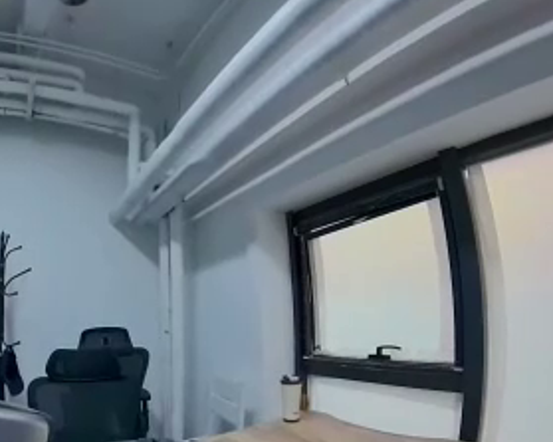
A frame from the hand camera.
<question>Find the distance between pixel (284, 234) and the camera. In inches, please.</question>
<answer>about 72.7 in</answer>
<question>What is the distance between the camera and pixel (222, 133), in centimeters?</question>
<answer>about 126.8 cm</answer>
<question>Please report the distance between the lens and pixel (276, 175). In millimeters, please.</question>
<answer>about 1620 mm</answer>
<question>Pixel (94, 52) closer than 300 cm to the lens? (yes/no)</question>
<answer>yes</answer>
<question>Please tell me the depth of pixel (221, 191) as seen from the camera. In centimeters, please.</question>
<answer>about 167.6 cm</answer>
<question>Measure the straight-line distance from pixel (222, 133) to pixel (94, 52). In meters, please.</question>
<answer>about 1.533 m</answer>
